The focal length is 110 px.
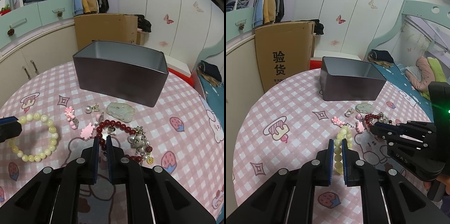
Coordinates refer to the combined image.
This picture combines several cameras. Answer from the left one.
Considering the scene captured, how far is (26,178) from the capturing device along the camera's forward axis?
0.295 feet

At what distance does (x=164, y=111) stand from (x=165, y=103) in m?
0.02

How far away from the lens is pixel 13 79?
0.41m

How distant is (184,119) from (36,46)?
81.7cm

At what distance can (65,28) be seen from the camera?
58.8 centimetres

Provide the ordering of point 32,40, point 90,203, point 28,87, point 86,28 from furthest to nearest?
point 86,28, point 32,40, point 28,87, point 90,203

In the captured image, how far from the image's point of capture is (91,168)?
7.1cm

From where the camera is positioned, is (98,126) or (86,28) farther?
(86,28)

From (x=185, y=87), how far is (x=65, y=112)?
10.58 inches

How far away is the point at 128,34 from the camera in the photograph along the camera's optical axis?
0.62 metres

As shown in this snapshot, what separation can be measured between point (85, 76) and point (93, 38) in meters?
0.74

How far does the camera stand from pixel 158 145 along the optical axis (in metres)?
0.13

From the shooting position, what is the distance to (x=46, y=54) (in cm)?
57.2

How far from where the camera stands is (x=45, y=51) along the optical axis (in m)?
0.55

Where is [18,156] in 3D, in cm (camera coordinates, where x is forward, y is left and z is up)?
(8.7, 11.7, -5.6)

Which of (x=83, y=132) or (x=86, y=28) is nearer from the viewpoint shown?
(x=83, y=132)

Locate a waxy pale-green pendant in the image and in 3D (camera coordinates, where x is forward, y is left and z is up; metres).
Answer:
(121, 112), at (0.155, -0.014, 0.000)

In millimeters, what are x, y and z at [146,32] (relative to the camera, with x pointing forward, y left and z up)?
(910, -413, 895)

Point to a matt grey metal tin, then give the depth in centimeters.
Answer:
[120, 83], 15.4 centimeters

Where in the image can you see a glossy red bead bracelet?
(116,124)
